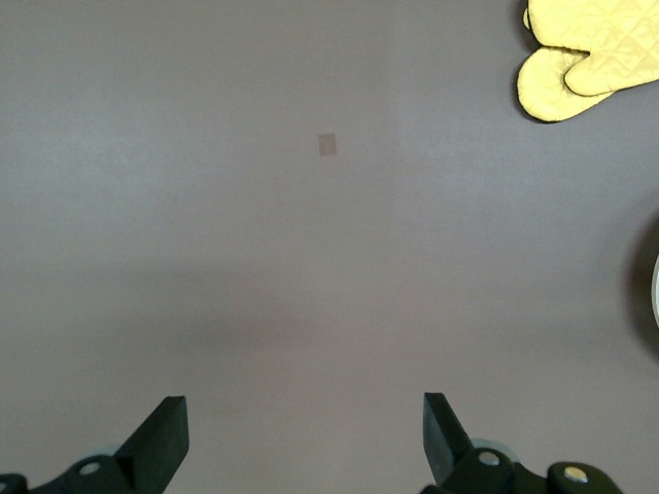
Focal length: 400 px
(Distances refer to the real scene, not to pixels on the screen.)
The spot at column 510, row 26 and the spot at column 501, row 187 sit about 0.218 m from each other.
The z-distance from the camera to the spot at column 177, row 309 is 0.598 m.
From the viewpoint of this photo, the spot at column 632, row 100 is 0.542 m away.
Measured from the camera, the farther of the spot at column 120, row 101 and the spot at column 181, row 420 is the spot at column 120, row 101.
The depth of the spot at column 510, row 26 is 0.537 m.
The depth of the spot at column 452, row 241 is 0.572 m.
